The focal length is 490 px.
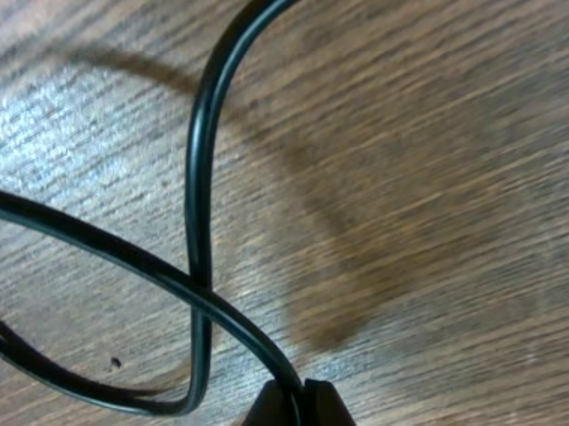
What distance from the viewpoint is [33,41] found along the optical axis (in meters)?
0.085

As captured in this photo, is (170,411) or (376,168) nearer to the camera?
(376,168)

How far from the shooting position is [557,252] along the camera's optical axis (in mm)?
88

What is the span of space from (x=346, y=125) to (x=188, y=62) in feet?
0.094

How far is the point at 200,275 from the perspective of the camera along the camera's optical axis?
94mm

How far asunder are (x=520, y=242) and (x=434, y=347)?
0.029 m

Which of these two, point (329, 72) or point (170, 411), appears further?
point (170, 411)

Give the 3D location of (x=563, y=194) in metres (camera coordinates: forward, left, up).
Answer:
(0.084, -0.049, 0.003)

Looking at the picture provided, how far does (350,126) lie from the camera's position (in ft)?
0.275

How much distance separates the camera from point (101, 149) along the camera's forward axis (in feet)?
0.302

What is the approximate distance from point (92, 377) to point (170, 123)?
0.221 ft

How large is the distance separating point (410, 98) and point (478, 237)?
1.16 inches

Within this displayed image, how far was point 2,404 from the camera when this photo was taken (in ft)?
0.411

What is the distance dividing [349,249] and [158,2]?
5.5 cm

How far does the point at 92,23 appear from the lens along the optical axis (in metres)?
0.083

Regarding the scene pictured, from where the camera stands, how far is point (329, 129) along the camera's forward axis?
0.278ft

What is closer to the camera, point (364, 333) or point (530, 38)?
point (530, 38)

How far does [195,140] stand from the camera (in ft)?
0.280

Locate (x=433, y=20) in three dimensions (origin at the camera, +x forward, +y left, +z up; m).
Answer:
(0.075, -0.023, 0.030)

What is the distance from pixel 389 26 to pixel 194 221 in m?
0.048

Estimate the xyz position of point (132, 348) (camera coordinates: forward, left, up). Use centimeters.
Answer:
(11.2, 3.4, -3.1)
